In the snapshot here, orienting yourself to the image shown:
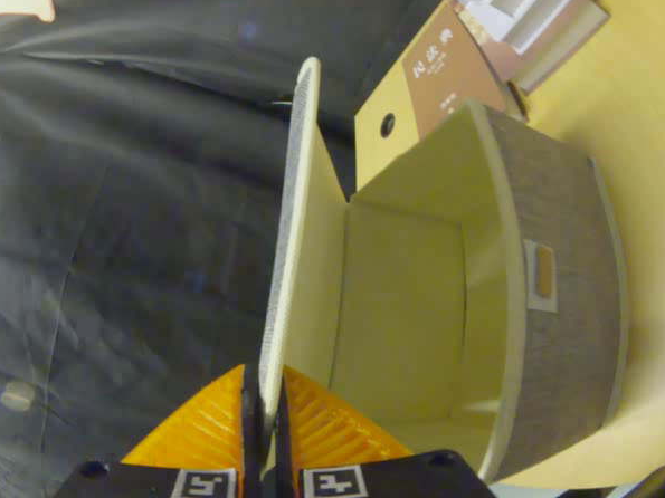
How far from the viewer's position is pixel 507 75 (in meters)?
0.346

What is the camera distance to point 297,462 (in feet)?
0.262

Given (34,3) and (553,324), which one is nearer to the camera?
(553,324)

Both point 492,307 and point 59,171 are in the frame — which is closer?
point 492,307

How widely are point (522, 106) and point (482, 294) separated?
9.96 inches

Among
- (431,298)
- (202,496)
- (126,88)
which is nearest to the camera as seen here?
(202,496)

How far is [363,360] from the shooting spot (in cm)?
32.9

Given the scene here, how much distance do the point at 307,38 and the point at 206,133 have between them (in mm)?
401

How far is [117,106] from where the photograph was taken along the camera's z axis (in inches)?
32.26

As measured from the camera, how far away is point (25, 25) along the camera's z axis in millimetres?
579

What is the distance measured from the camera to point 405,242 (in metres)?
0.372

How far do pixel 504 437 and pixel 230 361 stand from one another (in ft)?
2.488

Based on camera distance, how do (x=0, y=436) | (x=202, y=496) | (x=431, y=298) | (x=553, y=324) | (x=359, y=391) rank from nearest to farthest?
1. (x=202, y=496)
2. (x=553, y=324)
3. (x=359, y=391)
4. (x=431, y=298)
5. (x=0, y=436)

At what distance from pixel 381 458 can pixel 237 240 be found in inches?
32.94

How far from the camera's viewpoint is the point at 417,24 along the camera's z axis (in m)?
0.696

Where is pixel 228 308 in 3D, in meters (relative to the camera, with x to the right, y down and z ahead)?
(-0.239, 0.164, 0.826)

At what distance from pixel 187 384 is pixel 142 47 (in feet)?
3.387

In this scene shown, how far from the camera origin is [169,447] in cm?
7.9

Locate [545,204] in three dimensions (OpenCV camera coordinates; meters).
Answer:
(0.130, -0.027, 0.193)

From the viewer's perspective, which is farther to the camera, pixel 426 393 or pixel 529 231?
pixel 426 393

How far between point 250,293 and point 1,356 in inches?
26.07

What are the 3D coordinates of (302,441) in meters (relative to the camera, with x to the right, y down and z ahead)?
(-0.006, 0.063, 0.091)

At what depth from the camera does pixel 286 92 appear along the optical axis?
0.933 m
